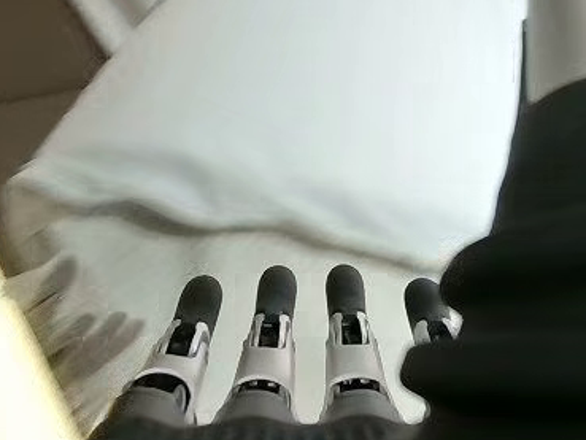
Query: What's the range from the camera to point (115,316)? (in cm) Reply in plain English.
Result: The camera is 39.1 cm from point (115,316).
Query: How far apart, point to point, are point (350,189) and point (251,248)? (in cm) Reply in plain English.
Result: I'd say 9.4 cm.
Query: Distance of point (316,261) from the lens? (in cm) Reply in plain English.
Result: 40.5 cm.
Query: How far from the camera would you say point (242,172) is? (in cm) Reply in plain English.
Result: Its depth is about 36.3 cm.
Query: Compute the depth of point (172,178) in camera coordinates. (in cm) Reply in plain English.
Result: That's 36.0 cm.
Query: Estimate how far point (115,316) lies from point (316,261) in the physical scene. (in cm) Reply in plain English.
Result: 16.2 cm
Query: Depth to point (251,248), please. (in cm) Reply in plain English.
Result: 40.3 cm, roughly.
